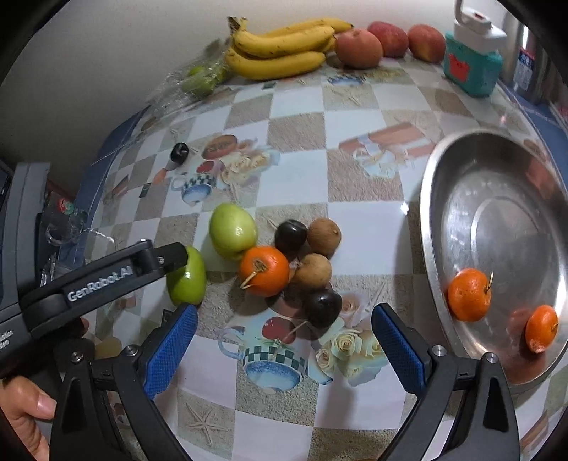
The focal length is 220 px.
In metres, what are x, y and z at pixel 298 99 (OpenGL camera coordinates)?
(0.020, 0.187, -0.237)

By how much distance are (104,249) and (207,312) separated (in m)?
0.253

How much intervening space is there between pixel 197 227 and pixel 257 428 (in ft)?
0.666

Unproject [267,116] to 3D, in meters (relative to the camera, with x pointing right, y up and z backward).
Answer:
(-0.019, 0.160, -0.241)

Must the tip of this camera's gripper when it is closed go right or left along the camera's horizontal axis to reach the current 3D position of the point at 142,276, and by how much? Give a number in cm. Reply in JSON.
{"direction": "left", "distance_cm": 7.1}

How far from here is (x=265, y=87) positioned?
0.884 ft

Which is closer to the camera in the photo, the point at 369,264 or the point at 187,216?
the point at 369,264

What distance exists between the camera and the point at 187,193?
0.239 m

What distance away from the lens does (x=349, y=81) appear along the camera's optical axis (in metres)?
0.226

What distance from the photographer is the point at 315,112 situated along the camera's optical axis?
0.724 feet

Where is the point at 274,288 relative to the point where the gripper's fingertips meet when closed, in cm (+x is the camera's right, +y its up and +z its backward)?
(-0.7, 0.6, -2.0)

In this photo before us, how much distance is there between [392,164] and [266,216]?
0.423 ft

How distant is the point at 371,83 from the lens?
0.706ft

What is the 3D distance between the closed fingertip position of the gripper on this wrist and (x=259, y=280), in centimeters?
2.6

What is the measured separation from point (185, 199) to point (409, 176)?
0.242 meters

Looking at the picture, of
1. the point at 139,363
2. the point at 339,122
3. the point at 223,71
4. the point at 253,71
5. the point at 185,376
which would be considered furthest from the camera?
the point at 223,71

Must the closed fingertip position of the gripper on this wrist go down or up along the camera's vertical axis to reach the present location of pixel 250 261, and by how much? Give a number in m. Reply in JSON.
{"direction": "up", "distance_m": 0.024}

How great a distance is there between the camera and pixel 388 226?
0.159 m

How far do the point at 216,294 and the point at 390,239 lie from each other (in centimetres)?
15.5

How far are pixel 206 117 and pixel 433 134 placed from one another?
0.315 m

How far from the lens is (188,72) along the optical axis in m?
0.345

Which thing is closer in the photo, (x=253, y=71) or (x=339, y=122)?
(x=339, y=122)

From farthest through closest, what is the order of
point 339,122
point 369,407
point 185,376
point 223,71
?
1. point 223,71
2. point 339,122
3. point 185,376
4. point 369,407

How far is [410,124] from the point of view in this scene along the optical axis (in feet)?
0.592

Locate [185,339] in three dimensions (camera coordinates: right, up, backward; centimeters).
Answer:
(-4.7, -4.6, -9.0)

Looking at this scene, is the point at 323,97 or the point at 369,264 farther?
the point at 323,97

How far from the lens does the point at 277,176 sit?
0.206 m
